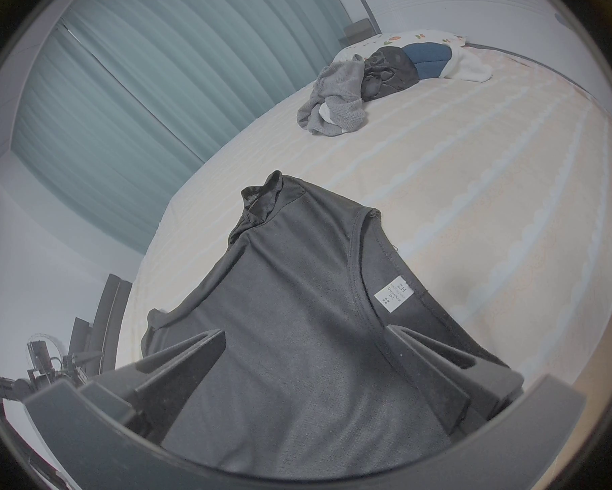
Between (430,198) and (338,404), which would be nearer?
(338,404)

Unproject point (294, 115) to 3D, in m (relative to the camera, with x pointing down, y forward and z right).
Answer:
(-0.480, 0.557, -0.038)

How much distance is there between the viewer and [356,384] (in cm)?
11.5

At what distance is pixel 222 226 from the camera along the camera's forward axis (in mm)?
370

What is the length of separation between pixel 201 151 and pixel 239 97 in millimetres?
549

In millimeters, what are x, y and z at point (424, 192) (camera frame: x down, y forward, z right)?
(-59, 172, 134)

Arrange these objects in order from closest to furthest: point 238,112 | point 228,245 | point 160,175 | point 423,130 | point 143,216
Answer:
point 423,130, point 228,245, point 238,112, point 160,175, point 143,216

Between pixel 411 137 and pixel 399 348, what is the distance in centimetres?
28.6

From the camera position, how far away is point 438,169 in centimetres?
17.4

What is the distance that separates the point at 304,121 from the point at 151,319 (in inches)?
25.81

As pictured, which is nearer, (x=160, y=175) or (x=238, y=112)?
(x=238, y=112)

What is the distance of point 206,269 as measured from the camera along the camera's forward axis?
323 mm

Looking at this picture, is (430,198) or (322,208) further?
(322,208)

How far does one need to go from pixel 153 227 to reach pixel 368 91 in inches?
94.08

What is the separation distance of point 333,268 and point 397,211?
0.310ft

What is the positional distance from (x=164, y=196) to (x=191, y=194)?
1.104 metres

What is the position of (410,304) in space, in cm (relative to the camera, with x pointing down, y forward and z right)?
(4.9, 12.7, 8.6)

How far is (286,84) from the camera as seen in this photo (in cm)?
104.2

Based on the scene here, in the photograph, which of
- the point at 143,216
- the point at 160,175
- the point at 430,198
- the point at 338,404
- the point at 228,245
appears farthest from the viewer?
the point at 143,216

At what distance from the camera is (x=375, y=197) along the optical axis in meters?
0.202

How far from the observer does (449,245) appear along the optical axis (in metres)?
0.135

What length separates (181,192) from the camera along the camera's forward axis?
1.045 metres

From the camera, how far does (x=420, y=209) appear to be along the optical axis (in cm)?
16.6
